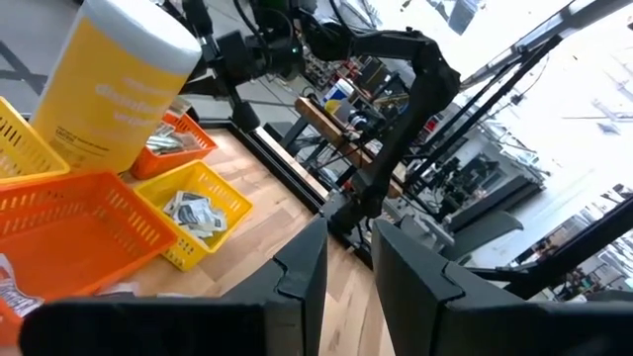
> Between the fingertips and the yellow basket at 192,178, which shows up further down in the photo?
The fingertips
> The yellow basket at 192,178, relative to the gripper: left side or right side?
Left
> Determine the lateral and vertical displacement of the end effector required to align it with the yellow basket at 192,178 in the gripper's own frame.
Left 20.7 centimetres, then down 11.1 centimetres
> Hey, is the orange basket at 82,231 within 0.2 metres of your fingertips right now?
No
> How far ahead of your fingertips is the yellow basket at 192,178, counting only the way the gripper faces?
36.9 centimetres
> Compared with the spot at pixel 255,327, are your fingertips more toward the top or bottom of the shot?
Top
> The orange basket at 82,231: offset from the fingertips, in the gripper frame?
Left 25.8 centimetres, then down 10.9 centimetres, then forward 19.7 centimetres
